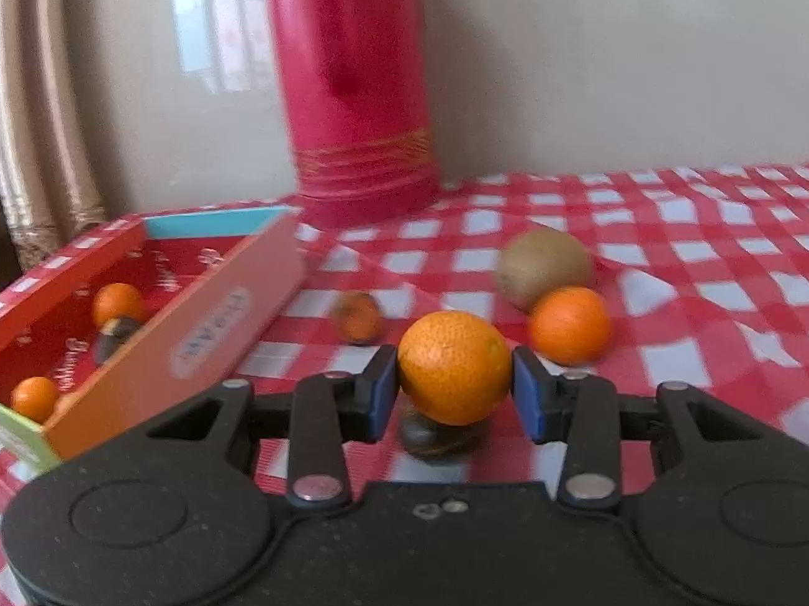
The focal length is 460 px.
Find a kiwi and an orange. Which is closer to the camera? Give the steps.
Kiwi: pixel (545, 260), depth ≈ 24.9 cm
Orange: pixel (455, 369), depth ≈ 11.6 cm
Comparison: 11.6 < 24.9
Answer: orange
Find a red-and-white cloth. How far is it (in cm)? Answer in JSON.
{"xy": [803, 294], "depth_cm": 23.0}
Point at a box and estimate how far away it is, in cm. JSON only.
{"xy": [213, 276], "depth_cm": 22.7}
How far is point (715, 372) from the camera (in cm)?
19.0
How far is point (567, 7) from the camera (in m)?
0.451
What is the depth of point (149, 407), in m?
0.170
